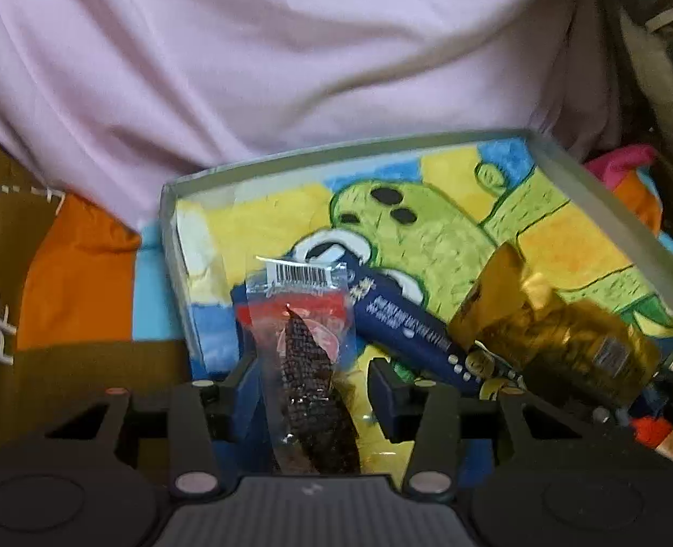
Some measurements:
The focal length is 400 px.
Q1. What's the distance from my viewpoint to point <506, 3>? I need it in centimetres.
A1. Approximately 27.2 cm.

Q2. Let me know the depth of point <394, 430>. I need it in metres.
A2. Roughly 0.101 m from the viewpoint.

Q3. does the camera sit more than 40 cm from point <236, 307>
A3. No

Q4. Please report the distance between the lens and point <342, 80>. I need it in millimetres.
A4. The camera is 259 mm from point <342, 80>.

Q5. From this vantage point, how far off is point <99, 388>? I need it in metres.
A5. Close to 0.160 m.

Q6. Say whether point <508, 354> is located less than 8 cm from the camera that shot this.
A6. No

